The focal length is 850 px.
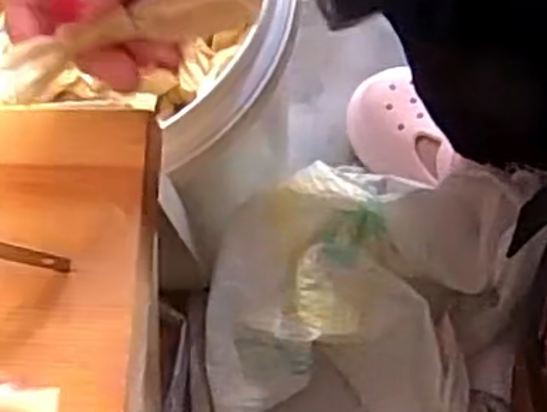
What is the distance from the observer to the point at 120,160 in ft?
1.18

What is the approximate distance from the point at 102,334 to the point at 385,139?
0.50 metres

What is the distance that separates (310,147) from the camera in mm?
873

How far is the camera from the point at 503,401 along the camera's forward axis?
533 millimetres

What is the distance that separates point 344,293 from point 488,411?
12.4cm

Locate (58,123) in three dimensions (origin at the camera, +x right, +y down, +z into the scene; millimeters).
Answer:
(-90, -34, 366)

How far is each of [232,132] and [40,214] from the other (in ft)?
0.68

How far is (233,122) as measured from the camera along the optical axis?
0.54 meters

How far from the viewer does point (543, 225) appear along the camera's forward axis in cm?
40.7

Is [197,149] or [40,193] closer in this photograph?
[40,193]

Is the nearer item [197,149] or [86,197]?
[86,197]

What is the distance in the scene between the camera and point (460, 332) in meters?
0.57

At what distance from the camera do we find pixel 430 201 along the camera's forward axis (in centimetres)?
55.8

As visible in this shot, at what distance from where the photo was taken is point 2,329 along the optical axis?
1.124 ft

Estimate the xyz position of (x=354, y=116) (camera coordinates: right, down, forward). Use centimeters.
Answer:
(7.8, -8.5, 82.0)

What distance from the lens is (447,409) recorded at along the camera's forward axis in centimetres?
53.2

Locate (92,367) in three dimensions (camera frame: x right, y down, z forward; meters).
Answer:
(-0.071, 0.064, 0.335)

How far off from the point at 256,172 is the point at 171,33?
1.570 feet

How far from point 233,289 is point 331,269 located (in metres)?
0.08
